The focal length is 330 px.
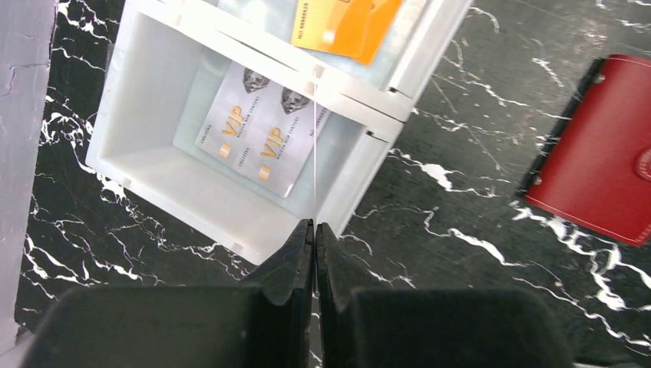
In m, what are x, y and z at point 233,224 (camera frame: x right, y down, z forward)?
(-0.058, 0.025, 0.227)

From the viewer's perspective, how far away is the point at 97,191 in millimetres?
328

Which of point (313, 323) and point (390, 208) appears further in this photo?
point (390, 208)

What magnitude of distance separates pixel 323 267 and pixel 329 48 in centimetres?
19.6

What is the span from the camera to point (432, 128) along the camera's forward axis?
0.812 ft

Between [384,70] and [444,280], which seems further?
[444,280]

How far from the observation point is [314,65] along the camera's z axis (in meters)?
0.18

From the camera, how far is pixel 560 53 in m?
0.22

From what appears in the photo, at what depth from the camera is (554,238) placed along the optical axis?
24.8 centimetres

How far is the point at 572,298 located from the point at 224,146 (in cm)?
30.4

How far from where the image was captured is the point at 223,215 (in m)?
0.23

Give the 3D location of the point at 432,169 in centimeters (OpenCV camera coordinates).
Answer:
(8.7, -1.3, 25.5)

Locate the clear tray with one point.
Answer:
[369,107]

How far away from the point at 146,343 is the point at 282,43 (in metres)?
0.17

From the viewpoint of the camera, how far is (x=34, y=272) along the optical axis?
37.6 centimetres

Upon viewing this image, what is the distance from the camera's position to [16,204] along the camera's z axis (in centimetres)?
33.9

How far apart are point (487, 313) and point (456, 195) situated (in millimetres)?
241

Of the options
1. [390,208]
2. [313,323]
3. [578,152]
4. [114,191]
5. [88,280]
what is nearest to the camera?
[313,323]
